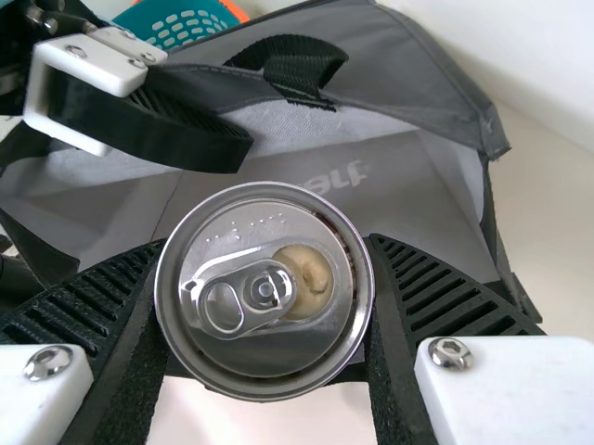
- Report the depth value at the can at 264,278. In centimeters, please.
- around 9.2 cm
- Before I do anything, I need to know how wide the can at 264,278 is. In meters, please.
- around 0.055 m
